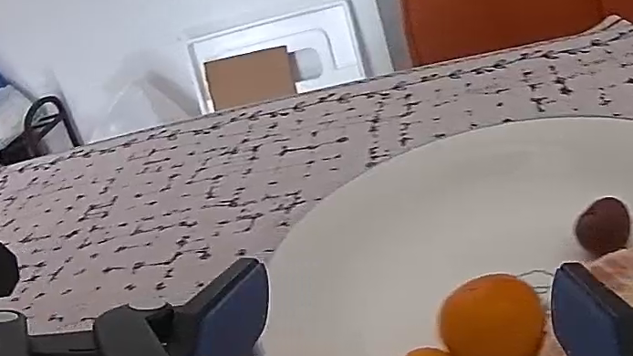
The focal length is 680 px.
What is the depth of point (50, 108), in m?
1.853
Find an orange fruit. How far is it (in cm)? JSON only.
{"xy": [490, 320], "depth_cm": 22.4}
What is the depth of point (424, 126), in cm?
44.7
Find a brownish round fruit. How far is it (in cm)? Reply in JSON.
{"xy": [602, 230], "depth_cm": 27.4}
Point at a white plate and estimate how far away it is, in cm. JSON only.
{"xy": [364, 275], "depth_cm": 29.6}
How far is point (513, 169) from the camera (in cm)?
33.1
